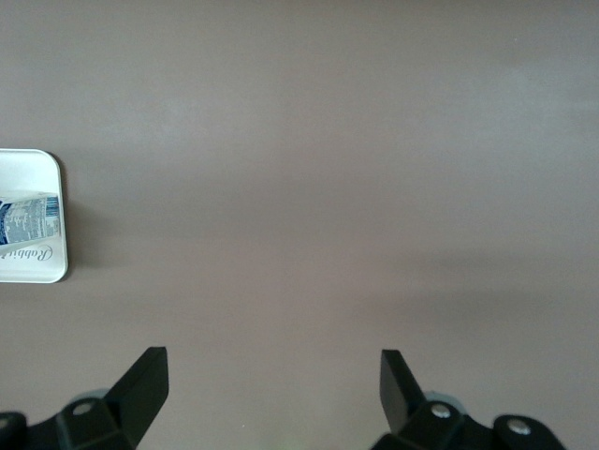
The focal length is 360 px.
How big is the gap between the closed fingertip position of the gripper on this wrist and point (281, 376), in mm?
512

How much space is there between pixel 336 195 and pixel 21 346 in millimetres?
610

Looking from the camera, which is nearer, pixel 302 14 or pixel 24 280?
pixel 302 14

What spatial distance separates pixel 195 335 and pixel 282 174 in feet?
1.03

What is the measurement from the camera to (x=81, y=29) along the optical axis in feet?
1.79

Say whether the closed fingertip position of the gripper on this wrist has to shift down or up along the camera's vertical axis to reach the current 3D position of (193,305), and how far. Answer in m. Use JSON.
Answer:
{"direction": "down", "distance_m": 0.074}

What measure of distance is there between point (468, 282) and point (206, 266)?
43.6 centimetres

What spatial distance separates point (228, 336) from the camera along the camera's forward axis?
62.2 cm

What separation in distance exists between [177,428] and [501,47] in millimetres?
835

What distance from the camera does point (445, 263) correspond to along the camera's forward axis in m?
0.59

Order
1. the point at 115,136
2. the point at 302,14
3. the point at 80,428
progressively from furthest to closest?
the point at 115,136, the point at 302,14, the point at 80,428

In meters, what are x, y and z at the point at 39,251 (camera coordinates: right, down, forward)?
(-0.437, 0.042, 0.598)

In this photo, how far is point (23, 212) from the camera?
1.713 feet

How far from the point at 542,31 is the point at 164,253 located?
0.68 m

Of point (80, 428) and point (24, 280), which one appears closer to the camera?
point (80, 428)

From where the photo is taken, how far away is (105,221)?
59.5 cm

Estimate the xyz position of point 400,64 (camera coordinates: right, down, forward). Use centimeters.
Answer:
(14.9, -24.6, 54.7)

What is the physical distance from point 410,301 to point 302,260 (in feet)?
0.64

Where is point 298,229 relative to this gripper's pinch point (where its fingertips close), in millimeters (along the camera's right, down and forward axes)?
(5, -55, 426)

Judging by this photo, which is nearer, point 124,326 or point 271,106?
point 271,106

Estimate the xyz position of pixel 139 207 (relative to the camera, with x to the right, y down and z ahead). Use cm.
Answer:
(-26.5, -3.1, 59.0)

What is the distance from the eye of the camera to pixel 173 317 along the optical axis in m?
0.62

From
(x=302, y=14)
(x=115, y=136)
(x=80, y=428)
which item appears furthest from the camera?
(x=115, y=136)

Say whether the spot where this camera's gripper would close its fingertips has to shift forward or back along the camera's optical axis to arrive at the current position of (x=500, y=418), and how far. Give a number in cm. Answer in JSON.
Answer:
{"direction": "back", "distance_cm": 6.5}

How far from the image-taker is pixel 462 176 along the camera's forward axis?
572 mm

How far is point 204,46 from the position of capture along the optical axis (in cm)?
54.8

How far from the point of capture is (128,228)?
0.60 meters
